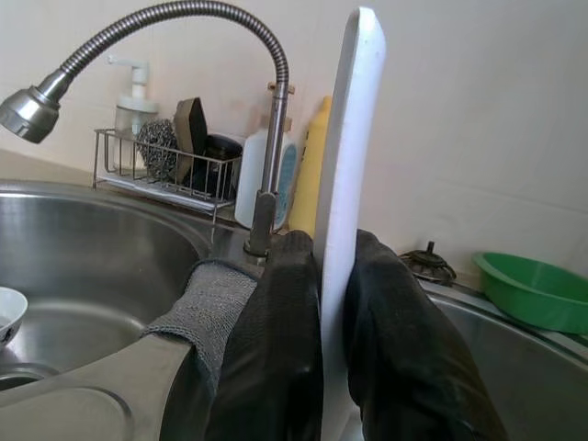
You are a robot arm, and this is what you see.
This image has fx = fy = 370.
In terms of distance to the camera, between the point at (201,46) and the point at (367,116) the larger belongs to the point at (201,46).
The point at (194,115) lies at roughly 469 millimeters from the camera.
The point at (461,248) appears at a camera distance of 486 millimeters.
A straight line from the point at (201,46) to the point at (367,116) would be 515 millimeters long.
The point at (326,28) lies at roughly 475 millimeters from the camera.
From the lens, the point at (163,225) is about 469 millimeters away.
